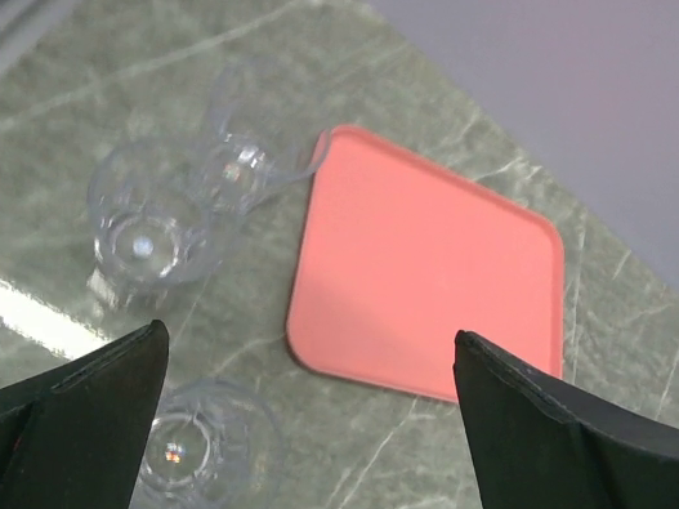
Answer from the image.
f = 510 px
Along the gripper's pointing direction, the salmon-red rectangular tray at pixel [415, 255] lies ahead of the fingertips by 23.4 cm.
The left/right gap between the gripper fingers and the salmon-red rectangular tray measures 8.3 cm right.
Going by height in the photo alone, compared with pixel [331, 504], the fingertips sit higher.
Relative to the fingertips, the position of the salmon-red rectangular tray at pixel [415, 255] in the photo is higher.
